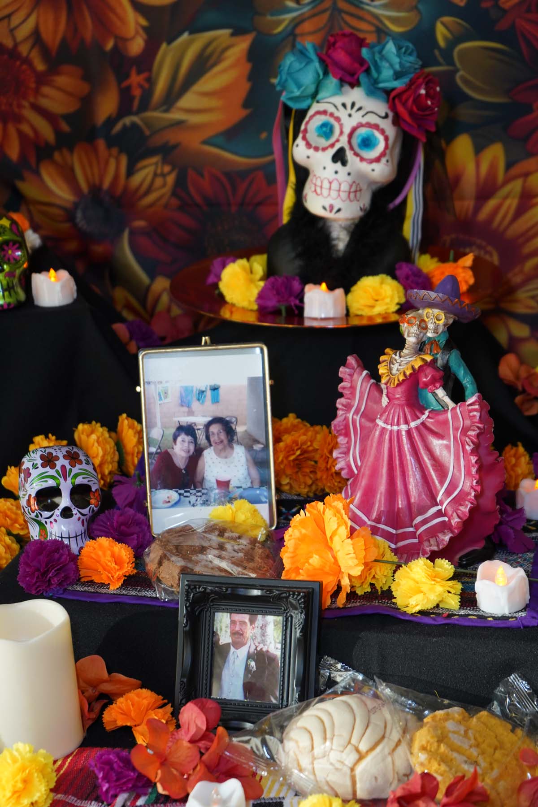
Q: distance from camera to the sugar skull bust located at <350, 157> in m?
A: In camera coordinates, the sugar skull bust located at <350, 157> has a depth of 1.37 m.
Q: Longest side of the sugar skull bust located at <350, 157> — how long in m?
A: Judging from the image, the sugar skull bust located at <350, 157> is about 0.24 m long.
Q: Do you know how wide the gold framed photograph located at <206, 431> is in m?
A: The breadth of the gold framed photograph located at <206, 431> is about 0.11 m.
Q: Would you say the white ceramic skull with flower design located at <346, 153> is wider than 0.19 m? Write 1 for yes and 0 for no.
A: 0
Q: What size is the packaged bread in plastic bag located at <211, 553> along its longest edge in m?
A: The length of the packaged bread in plastic bag located at <211, 553> is about 0.11 m.
